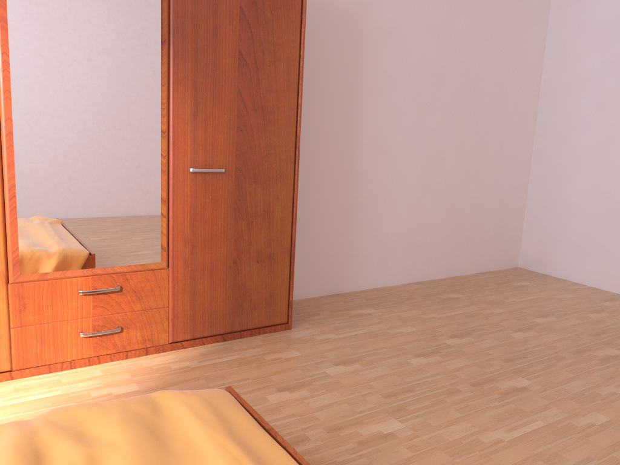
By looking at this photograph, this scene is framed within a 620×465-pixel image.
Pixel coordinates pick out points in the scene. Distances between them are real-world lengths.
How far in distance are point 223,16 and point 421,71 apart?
5.92ft

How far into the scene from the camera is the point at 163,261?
8.47ft

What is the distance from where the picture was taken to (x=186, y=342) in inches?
107

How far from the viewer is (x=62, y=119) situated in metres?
2.23

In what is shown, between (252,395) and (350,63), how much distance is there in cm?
224

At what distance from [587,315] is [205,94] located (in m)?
2.85

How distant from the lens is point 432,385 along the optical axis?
8.04ft

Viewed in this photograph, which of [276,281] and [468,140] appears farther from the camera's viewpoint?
[468,140]

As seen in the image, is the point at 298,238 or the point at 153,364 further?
the point at 298,238

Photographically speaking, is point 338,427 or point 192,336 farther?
point 192,336

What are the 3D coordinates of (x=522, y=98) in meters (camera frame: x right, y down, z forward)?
(1.79, -1.12, 4.52)

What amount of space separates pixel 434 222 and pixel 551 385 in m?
1.88

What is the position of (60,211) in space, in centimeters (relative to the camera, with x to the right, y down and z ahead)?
(-106, -9, 228)

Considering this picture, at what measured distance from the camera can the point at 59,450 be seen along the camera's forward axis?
126cm

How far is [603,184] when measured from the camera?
422 cm

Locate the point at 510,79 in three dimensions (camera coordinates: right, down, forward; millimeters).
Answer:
(1643, -1257, 4397)

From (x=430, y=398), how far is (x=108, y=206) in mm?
1649

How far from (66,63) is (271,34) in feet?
3.22

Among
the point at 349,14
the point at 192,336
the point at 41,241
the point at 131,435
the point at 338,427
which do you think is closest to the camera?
the point at 131,435

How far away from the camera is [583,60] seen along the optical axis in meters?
4.30

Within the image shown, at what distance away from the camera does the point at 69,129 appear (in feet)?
7.37

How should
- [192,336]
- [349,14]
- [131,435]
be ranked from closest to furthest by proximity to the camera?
[131,435], [192,336], [349,14]

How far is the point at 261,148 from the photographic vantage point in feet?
9.04
